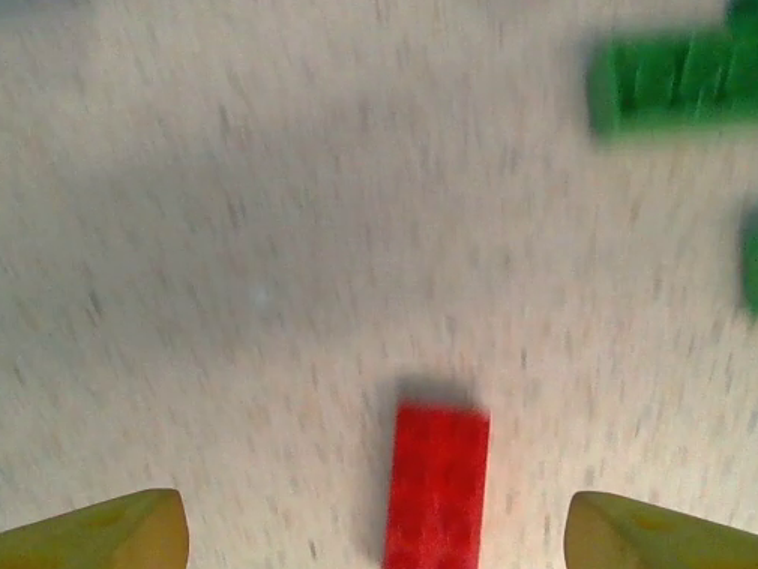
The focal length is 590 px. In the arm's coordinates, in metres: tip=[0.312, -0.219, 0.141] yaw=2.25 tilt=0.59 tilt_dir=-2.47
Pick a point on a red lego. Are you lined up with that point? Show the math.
Red lego: at (433, 538)
Spot straight below the gripper: (373, 440)
Error right in the image ≈ 0.020 m
Error up in the image ≈ -0.030 m
Image right, in the arm's axes = (cos(yaw), sin(yaw)) = (cos(2.25), sin(2.25)) = (-0.628, 0.778)
Image up, in the arm's axes = (-sin(yaw), cos(yaw)) = (-0.778, -0.628)
Move = error right × image right + error up × image up = 0.020 × (-0.628, 0.778) + (-0.030) × (-0.778, -0.628) = (0.011, 0.034) m
Goal = tip + move = (0.312, -0.219) + (0.011, 0.034) = (0.323, -0.185) m
Length of the move = √(0.011² + 0.034²) = 0.036 m
Lined up (within 0.02 m)? 0.036 ≥ 0.02, so no
